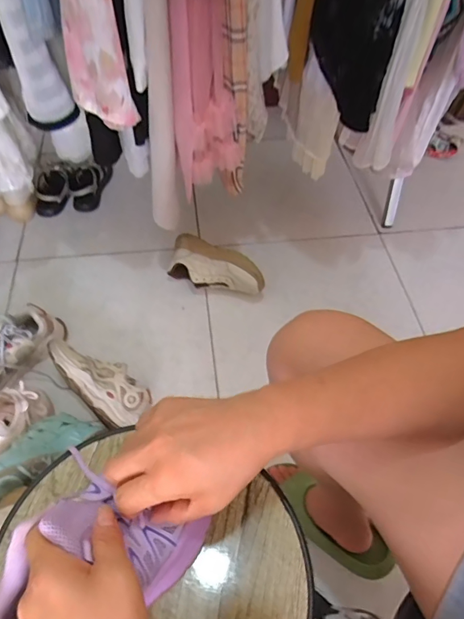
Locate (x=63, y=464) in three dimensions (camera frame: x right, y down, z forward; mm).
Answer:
(-167, 153, 407)

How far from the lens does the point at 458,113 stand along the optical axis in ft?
3.079

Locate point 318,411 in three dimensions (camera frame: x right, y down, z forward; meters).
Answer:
(0.063, 0.075, 0.316)

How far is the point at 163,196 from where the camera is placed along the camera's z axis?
3.037 feet

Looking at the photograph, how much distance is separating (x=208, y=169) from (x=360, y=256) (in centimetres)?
51.6

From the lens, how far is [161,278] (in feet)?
3.598

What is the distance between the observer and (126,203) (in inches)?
54.94

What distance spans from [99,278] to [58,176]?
403 millimetres

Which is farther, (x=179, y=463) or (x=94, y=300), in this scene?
(x=94, y=300)

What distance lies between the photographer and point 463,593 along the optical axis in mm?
371

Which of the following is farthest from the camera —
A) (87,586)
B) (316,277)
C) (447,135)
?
(447,135)

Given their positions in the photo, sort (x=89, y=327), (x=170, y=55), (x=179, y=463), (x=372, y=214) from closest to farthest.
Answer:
(x=179, y=463), (x=170, y=55), (x=89, y=327), (x=372, y=214)

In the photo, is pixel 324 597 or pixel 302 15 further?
pixel 302 15

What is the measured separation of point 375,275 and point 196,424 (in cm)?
94.3

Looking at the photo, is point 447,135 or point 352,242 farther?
point 447,135

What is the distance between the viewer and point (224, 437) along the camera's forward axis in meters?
0.298

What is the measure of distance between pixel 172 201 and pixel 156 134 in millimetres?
141

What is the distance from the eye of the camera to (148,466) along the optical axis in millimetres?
288

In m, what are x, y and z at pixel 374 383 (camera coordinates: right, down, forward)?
(0.108, 0.058, 0.335)

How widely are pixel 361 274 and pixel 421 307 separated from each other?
16.3cm

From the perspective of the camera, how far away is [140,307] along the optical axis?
1.039 meters

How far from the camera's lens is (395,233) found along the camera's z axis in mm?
1222
